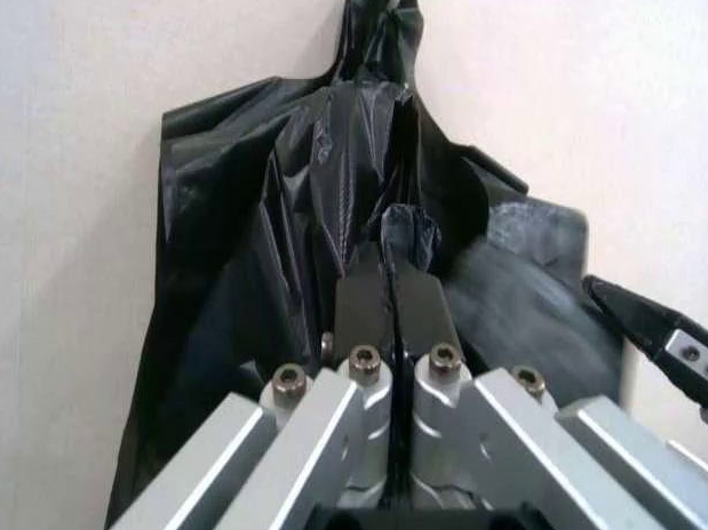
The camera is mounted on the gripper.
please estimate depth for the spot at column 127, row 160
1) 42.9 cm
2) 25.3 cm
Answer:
2
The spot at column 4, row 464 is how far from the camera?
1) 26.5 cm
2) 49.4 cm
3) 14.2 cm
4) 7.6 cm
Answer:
1
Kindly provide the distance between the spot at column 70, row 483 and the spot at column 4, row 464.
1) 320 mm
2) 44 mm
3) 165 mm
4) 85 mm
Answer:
2
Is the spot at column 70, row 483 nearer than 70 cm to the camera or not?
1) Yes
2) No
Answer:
1
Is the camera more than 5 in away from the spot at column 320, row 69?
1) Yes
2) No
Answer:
1
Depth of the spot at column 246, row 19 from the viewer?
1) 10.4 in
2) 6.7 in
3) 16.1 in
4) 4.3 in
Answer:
1
